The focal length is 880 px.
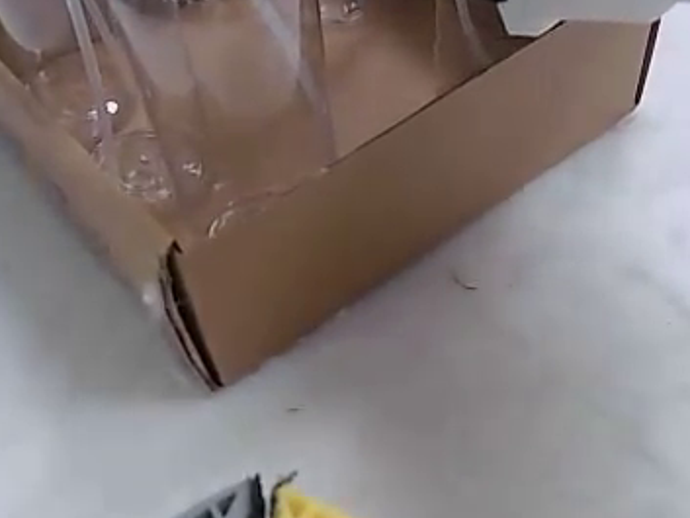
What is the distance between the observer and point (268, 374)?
22.1cm

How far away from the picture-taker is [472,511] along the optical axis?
19.2cm

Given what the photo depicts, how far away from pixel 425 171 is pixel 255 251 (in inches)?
1.87

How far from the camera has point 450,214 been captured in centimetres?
23.5

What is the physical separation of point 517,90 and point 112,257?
0.111 metres

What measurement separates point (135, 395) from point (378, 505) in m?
0.069

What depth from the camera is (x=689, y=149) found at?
0.256m

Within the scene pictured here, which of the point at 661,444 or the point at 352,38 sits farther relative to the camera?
the point at 352,38

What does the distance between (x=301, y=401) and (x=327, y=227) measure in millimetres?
44

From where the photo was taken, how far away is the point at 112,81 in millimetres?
292

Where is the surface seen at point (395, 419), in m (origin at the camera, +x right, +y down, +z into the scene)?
(0.012, 0.038, 0.209)

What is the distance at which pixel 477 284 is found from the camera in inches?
9.16

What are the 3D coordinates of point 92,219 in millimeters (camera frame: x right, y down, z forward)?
(-65, -10, 226)

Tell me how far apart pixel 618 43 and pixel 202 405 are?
14.2 centimetres

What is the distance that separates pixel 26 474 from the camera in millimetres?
210

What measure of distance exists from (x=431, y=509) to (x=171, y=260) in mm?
79

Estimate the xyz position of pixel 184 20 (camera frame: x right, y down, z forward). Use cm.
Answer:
(-3.3, -5.0, 18.8)

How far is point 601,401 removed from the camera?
0.207 m

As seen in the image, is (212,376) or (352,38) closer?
(212,376)

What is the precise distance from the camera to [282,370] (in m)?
0.222
